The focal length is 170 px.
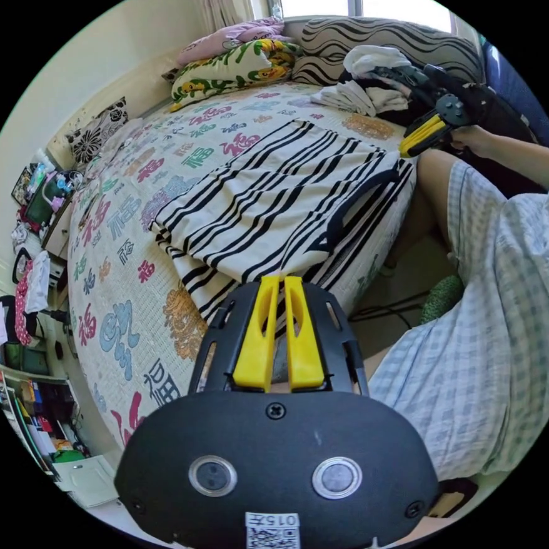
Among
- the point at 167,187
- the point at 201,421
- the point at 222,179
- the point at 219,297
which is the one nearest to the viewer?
the point at 201,421

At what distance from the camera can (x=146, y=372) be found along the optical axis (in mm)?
289

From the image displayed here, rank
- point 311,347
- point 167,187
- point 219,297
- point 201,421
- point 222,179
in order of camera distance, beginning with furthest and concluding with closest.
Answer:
point 167,187 → point 222,179 → point 219,297 → point 311,347 → point 201,421

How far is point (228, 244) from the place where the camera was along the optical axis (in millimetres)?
336

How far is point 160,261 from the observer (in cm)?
38.2

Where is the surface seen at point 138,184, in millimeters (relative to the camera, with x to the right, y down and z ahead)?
(-570, -371, 540)

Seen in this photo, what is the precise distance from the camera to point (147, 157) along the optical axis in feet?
2.057

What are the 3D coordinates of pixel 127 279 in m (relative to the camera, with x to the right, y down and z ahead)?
(-0.402, 0.014, 0.381)

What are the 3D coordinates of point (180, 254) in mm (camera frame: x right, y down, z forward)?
(-207, -43, 352)

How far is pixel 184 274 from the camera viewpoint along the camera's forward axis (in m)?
0.326

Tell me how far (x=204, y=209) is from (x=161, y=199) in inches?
8.61

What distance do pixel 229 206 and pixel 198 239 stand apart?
0.347 ft

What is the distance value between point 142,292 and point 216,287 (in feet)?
0.718

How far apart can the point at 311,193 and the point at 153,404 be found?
568 mm

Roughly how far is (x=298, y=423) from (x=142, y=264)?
0.497 meters

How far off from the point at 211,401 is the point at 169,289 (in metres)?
0.373

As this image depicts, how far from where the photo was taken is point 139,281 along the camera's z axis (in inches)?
14.58

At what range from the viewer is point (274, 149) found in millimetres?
434

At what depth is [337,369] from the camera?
0.063 m

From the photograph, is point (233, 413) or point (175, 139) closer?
point (233, 413)

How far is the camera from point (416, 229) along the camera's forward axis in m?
0.542

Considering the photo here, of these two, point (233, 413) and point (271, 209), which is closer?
point (233, 413)

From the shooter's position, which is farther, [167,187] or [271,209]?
[167,187]
